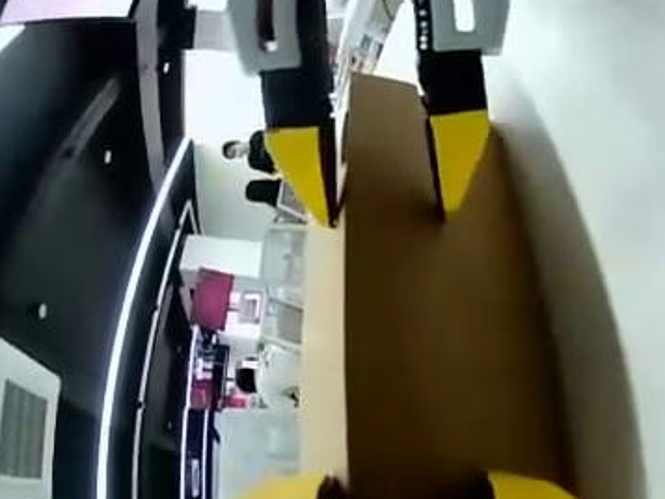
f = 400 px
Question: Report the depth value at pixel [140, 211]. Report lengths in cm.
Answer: Around 445.7 cm.

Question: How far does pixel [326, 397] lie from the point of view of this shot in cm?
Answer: Around 14.2 cm.

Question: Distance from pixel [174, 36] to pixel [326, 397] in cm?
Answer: Around 538.7 cm.

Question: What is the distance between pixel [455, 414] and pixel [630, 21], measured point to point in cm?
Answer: Around 19.0 cm.

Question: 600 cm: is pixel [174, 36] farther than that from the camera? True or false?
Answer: False.

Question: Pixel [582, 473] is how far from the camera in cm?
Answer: Around 11.1 cm.

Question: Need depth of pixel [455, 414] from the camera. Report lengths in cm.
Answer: Around 12.4 cm.

